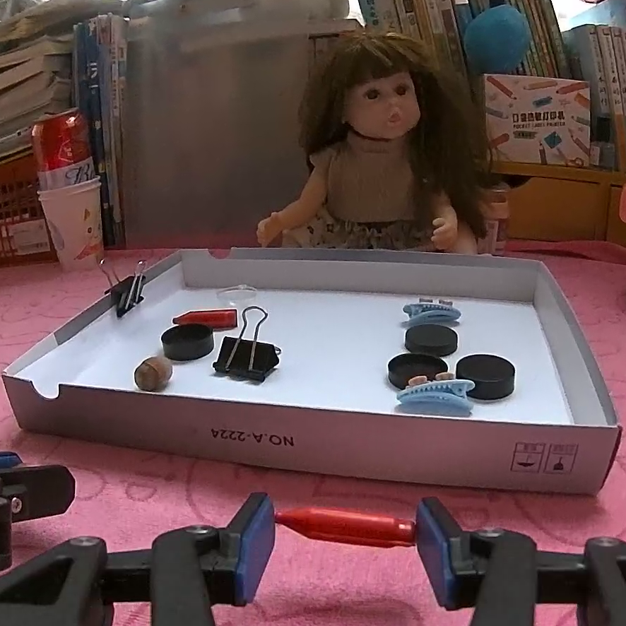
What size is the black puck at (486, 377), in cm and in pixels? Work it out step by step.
Actual size ≈ 3.2 cm
Edges: (456, 377), (514, 377)
Size in the image = 514 - 456 = 58 px
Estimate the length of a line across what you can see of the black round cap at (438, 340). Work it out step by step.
Actual size ≈ 3.2 cm
Edges: (406, 335), (457, 343)
Size in the image = sqrt((457 - 406)^2 + (343 - 335)^2) = 52 px
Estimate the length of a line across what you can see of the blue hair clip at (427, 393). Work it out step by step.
Actual size ≈ 3.4 cm
Edges: (399, 391), (466, 396)
Size in the image = sqrt((466 - 399)^2 + (396 - 391)^2) = 67 px
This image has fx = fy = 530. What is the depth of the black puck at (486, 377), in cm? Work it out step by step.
Depth = focal length * actual size / size in the image = 530 * 3.2 / 58 = 29.2 cm
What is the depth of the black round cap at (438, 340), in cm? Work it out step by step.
Depth = focal length * actual size / size in the image = 530 * 3.2 / 52 = 32.6 cm
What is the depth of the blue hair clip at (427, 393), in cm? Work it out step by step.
Depth = focal length * actual size / size in the image = 530 * 3.4 / 67 = 26.9 cm
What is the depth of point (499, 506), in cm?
20.6
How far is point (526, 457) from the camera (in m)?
0.201
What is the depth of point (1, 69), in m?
0.471
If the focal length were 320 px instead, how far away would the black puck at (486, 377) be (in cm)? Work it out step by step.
Depth = focal length * actual size / size in the image = 320 * 3.2 / 58 = 17.7 cm
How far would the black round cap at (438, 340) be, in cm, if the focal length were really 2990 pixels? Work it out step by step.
Depth = focal length * actual size / size in the image = 2990 * 3.2 / 52 = 184.0 cm
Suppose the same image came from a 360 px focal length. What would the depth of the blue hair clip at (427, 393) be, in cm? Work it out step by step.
Depth = focal length * actual size / size in the image = 360 * 3.4 / 67 = 18.3 cm
